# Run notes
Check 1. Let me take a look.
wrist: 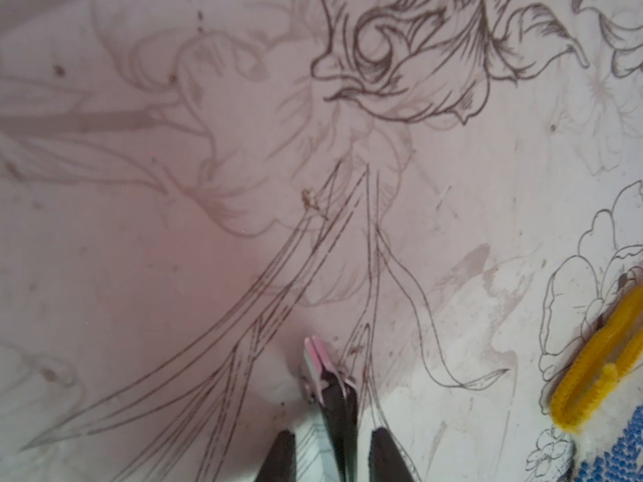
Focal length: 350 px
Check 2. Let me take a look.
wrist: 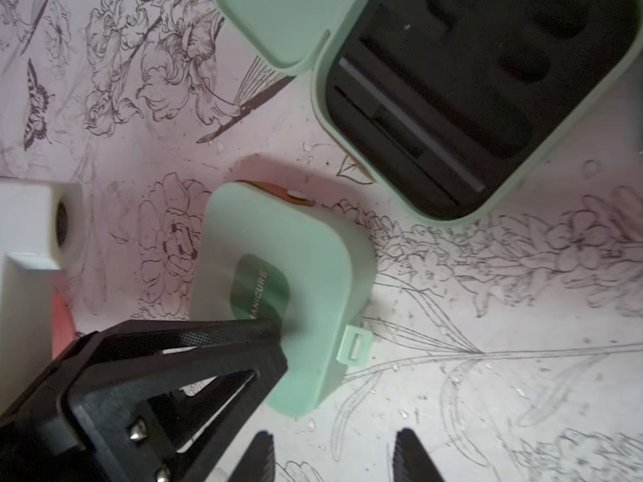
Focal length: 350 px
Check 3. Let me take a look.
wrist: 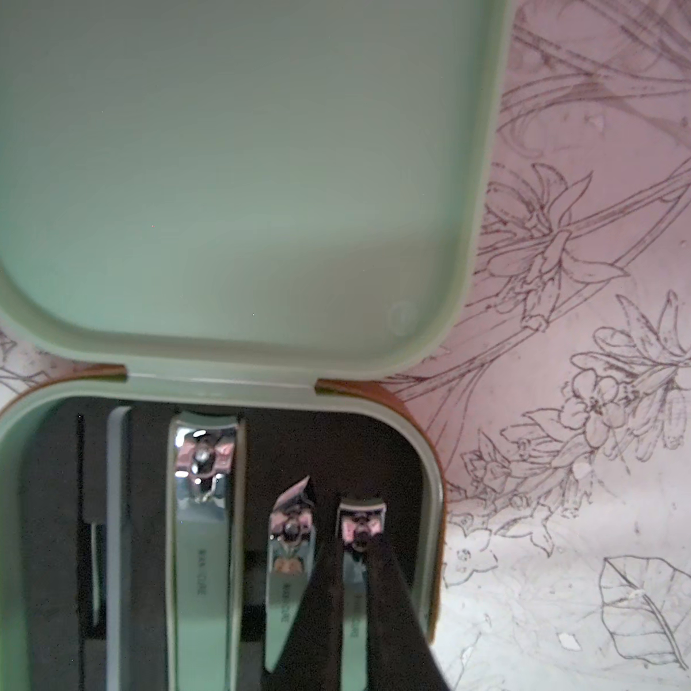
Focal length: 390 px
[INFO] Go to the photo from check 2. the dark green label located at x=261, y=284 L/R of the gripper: left
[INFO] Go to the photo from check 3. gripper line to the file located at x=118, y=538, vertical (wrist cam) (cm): up 0.3
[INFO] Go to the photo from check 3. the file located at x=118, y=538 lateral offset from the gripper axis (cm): left 5.9
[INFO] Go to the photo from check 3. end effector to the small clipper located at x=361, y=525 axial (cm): 0.5
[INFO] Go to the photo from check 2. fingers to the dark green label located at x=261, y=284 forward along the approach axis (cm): 10.5
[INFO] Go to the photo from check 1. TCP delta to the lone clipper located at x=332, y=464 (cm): left 0.1, down 0.4, back 0.1
